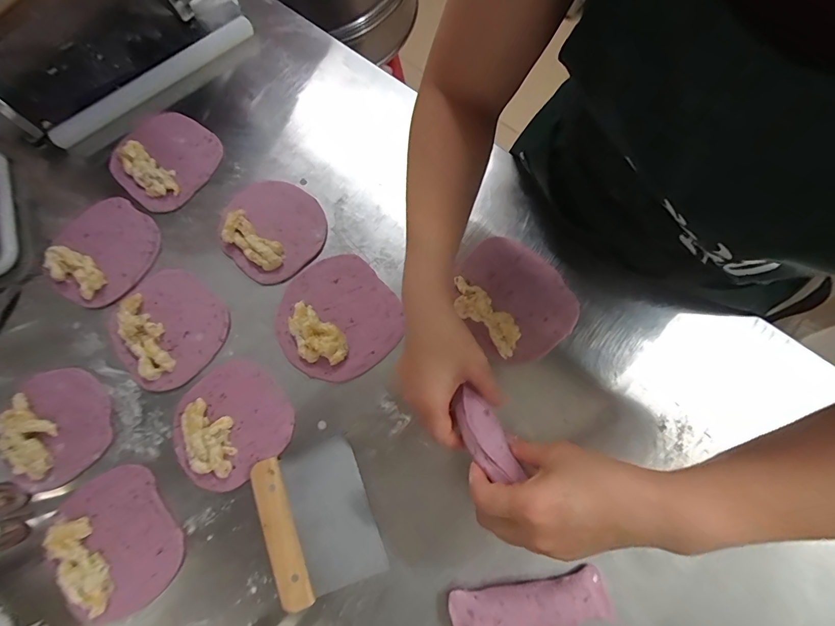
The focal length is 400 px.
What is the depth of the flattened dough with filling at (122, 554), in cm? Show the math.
Edge pixels: (83, 485), (146, 605)
Real span ≈ 14.5 cm
Span in the image = √((146 - 83)² + (605 - 485)²) = 136 px
Depth = focal length × real span / span in the image = 400 × 14.5 / 136 = 42.6 cm
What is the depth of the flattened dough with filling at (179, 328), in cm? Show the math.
Edge pixels: (124, 366), (212, 292)
Real span ≈ 14.1 cm
Span in the image = √((212 - 124)² + (366 - 292)²) = 115 px
Depth = focal length × real span / span in the image = 400 × 14.1 / 115 = 49.0 cm
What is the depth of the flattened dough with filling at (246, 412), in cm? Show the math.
Edge pixels: (180, 465), (278, 386)
Real span ≈ 14.2 cm
Span in the image = √((278 - 180)² + (465 - 386)²) = 126 px
Depth = focal length × real span / span in the image = 400 × 14.2 / 126 = 45.1 cm
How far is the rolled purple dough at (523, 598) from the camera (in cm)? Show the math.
Edge pixels: (450, 618), (605, 589)
Real span ≈ 15.8 cm
Span in the image = √((605 - 450)² + (618 - 589)²) = 158 px
Depth = focal length × real span / span in the image = 400 × 15.8 / 158 = 40.0 cm
